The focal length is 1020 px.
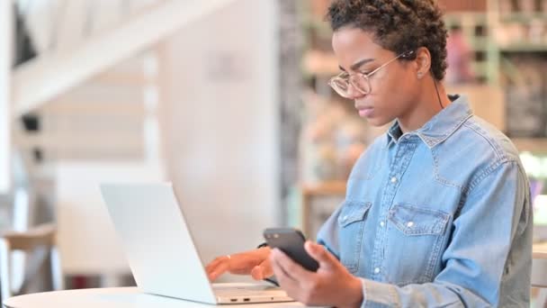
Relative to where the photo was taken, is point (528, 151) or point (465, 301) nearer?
point (465, 301)

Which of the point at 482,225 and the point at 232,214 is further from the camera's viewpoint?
the point at 232,214

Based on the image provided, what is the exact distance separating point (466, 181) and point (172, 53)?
572 centimetres

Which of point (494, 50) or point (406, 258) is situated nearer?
point (406, 258)

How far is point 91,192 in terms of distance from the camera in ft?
18.7

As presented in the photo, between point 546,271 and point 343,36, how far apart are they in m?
0.67

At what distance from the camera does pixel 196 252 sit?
153 centimetres

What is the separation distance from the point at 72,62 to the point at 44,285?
1.30 m

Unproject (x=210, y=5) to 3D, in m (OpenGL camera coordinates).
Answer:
(-0.37, 0.87, -6.02)

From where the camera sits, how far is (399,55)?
165 cm

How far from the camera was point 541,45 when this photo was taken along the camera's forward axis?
699 cm

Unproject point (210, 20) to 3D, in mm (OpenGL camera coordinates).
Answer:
(-443, 946, -7211)

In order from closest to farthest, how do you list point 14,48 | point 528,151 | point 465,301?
point 465,301, point 14,48, point 528,151

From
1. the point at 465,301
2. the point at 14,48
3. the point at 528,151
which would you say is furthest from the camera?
the point at 528,151

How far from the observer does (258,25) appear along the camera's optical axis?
23.6 ft

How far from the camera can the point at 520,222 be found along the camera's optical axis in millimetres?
1611

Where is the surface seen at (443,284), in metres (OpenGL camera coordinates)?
(0.26, -0.19, -1.52)

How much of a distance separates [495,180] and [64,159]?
17.1ft

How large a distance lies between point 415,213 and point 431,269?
96mm

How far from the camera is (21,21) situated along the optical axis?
5.59 m

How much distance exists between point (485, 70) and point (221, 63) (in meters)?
1.85

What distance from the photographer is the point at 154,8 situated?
19.1ft

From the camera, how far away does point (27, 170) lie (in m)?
6.01
